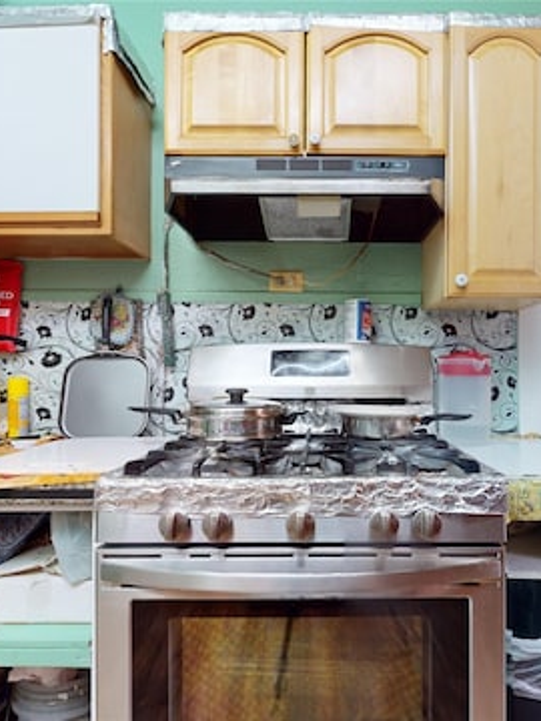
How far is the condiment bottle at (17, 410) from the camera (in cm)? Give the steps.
Edge pixels: (18, 374), (19, 438)
True size ~ 19.6 cm
Size in the image = sqrt((19 - 18)**2 + (438 - 374)**2) = 64 px
Focal length ~ 570 px
Depth = focal length * true size / size in the image = 570 * 19.6 / 64 = 174.6 cm
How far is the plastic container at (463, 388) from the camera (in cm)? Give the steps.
Edge pixels: (467, 347), (467, 441)
True size ~ 29.6 cm
Size in the image = 441 - 347 = 94 px
Depth = focal length * true size / size in the image = 570 * 29.6 / 94 = 179.5 cm
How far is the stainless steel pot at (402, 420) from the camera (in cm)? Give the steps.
Edge pixels: (337, 416), (472, 416)
True size ~ 34.4 cm
Size in the image = 472 - 337 = 135 px
Depth = focal length * true size / size in the image = 570 * 34.4 / 135 = 145.2 cm
